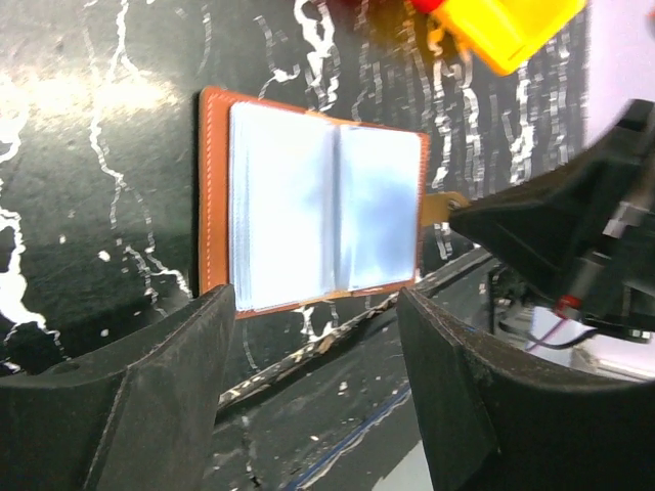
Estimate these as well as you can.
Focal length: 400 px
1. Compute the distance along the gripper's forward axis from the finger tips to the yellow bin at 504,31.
approximately 0.215 m
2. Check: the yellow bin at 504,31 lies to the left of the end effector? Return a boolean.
false
